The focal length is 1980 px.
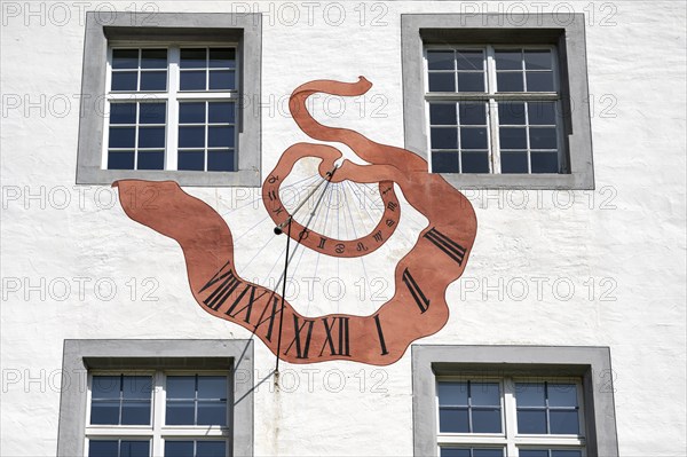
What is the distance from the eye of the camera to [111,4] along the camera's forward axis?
16328mm

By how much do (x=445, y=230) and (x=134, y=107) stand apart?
2.78m

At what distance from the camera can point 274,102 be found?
15875 mm

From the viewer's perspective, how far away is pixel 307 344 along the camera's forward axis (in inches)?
586

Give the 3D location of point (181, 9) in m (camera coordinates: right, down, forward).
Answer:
(-1.33, -1.80, 16.31)

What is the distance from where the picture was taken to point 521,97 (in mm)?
16219

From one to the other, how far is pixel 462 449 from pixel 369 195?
2184mm

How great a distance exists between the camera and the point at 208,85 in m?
16.2

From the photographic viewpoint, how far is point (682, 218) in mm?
15453

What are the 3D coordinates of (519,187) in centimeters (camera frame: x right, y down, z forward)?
(138, -32, 1556)

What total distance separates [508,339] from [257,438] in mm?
2050

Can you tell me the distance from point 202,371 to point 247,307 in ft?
1.95

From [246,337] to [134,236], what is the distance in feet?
4.05

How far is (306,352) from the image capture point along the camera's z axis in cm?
1485

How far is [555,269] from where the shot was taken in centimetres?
1523

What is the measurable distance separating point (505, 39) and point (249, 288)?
10.4ft

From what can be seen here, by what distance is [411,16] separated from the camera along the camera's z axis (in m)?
16.2

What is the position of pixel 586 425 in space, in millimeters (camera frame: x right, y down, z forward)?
(1813, 1468, 14789)
